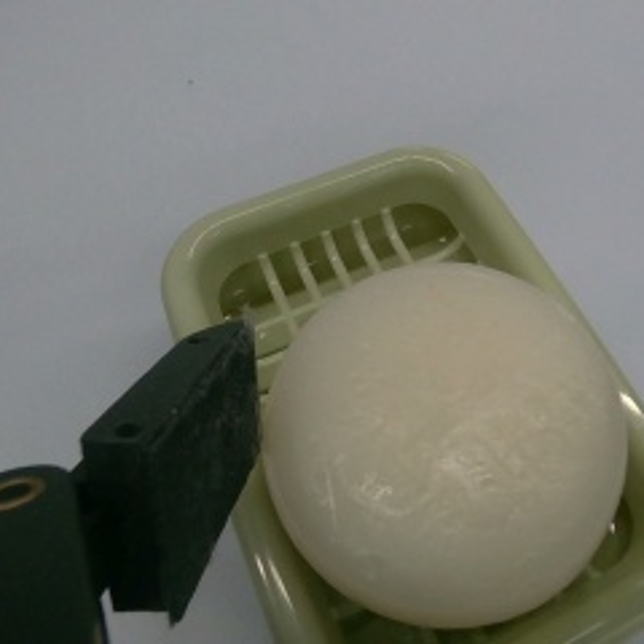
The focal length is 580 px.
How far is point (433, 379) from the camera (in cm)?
10.3
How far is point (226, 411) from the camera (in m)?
0.083
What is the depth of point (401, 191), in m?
0.155
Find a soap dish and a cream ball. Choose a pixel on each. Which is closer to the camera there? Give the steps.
Soap dish: at (403, 207), depth ≈ 15.8 cm
Cream ball: at (446, 422), depth ≈ 9.9 cm
Compare the depths: 9.9 < 15.8
Closer: cream ball
